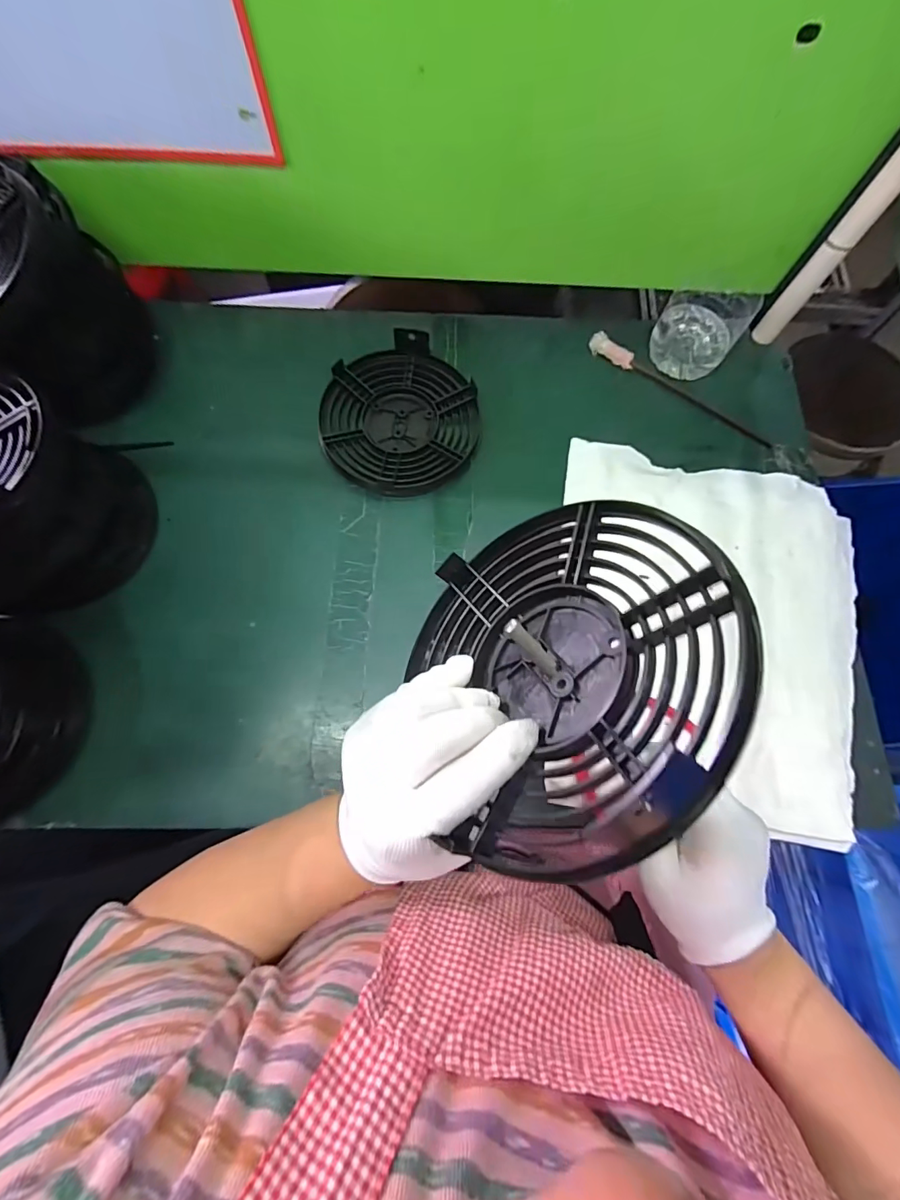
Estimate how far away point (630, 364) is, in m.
0.569
